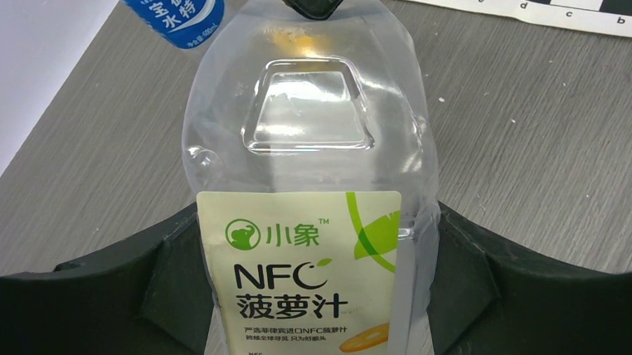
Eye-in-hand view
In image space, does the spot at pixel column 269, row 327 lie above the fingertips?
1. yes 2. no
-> 2
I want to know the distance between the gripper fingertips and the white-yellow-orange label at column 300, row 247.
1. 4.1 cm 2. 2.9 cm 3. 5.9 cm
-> 3
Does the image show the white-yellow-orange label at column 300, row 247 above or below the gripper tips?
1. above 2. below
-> 2
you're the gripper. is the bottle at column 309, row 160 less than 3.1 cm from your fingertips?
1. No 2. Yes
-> 1
